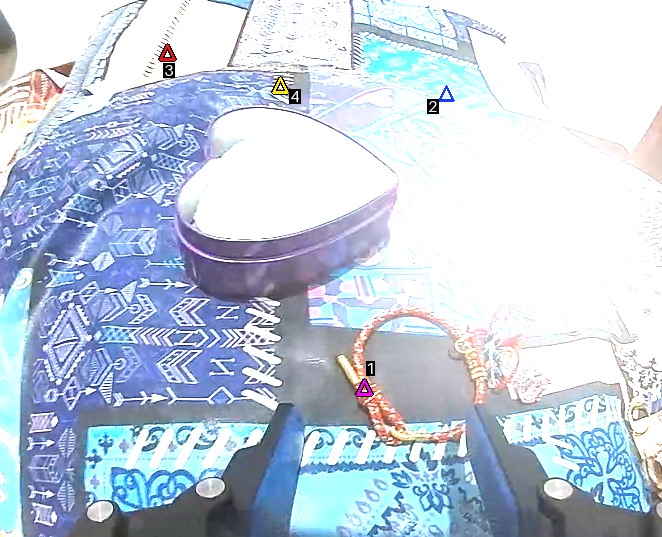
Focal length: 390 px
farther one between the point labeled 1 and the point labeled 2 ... point labeled 2
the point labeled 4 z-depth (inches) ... 10
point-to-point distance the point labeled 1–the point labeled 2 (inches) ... 20
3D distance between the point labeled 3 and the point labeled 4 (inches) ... 13
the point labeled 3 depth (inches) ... 17
